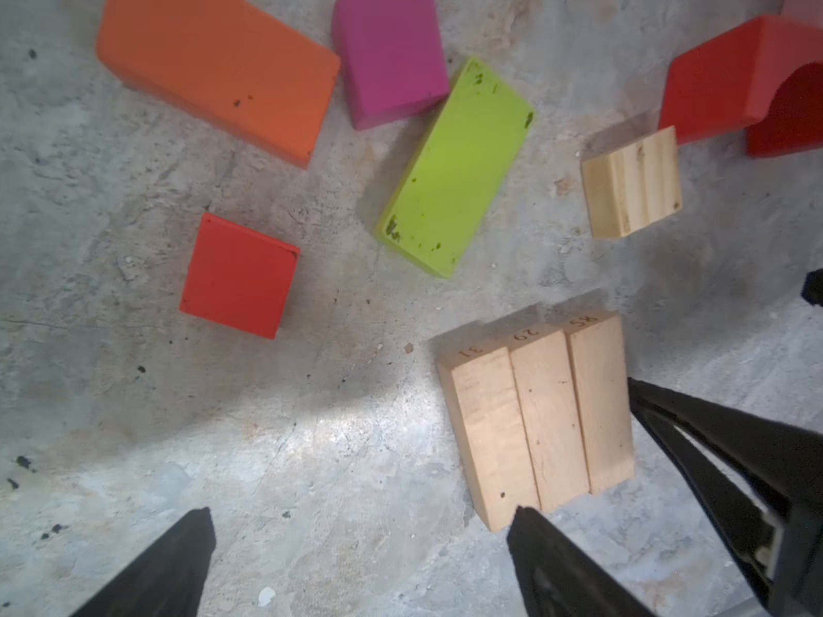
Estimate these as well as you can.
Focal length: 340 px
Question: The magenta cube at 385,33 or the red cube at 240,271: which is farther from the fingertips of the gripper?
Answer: magenta cube

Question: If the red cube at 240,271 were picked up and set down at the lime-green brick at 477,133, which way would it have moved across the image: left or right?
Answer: right

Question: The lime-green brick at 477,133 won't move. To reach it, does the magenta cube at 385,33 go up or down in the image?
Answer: down

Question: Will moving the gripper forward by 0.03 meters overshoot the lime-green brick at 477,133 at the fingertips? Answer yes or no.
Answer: no

